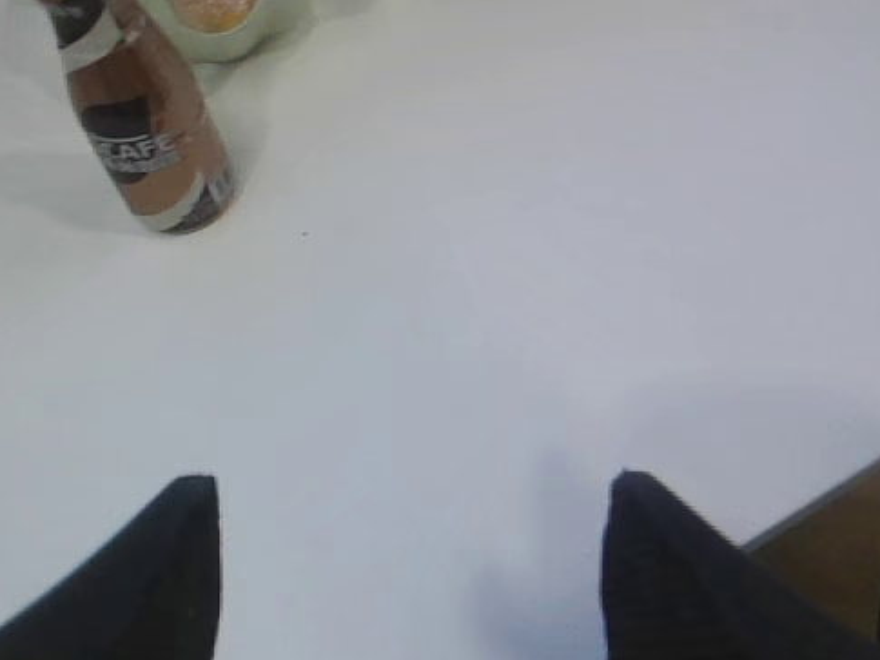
How much more forward travel do the fingers need to be level with the brown coffee bottle @ <135, 97>? A rough figure will do.
Answer:
12 inches.
does the gripper's pointing line pass within 2 inches of the brown coffee bottle @ <135, 97>
Answer:
Nope.
